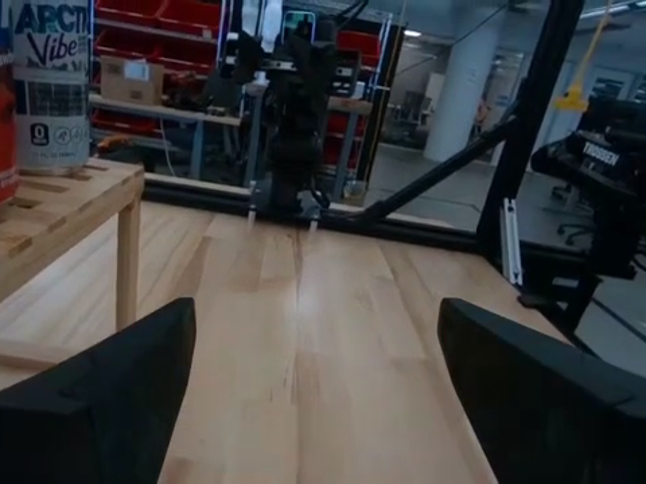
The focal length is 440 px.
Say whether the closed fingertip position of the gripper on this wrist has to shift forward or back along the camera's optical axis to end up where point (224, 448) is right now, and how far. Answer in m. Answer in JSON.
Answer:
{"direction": "forward", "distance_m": 0.180}

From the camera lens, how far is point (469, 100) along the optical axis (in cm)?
489.3

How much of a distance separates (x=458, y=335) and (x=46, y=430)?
82mm

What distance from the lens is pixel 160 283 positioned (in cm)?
48.0

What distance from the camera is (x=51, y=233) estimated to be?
0.174m

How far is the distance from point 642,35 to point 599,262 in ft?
16.852

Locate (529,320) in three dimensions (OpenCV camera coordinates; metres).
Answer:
(0.270, 0.104, 0.594)

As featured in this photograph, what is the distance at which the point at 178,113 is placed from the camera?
8.875 feet

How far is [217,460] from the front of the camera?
280 mm

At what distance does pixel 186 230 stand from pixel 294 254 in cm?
16.8

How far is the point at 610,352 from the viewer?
2.390 m

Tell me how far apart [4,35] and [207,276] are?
38.6cm

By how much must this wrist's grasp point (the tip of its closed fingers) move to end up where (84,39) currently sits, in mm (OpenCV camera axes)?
(-130, -131, 116)

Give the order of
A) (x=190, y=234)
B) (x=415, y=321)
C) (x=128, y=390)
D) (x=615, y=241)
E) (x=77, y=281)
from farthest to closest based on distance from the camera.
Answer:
(x=615, y=241) → (x=190, y=234) → (x=415, y=321) → (x=77, y=281) → (x=128, y=390)

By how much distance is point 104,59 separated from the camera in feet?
8.436

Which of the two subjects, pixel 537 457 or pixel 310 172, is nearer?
pixel 537 457

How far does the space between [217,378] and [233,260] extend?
0.246 m

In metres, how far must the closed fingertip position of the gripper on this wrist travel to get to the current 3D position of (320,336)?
0.349

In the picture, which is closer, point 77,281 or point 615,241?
point 77,281

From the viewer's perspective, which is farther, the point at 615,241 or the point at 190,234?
the point at 615,241

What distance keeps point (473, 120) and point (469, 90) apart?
318mm

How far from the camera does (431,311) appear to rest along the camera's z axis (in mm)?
560

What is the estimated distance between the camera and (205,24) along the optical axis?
12.551 feet

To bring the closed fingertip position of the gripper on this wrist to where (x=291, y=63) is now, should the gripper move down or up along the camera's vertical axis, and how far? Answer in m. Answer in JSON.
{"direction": "up", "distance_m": 0.250}

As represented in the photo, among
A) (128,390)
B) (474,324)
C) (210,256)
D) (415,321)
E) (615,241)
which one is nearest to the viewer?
(128,390)

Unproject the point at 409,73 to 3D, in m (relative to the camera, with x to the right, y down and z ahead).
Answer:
(0.941, -1.855, 4.884)

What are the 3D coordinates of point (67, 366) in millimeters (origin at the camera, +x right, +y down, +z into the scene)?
(-40, 19, 64)
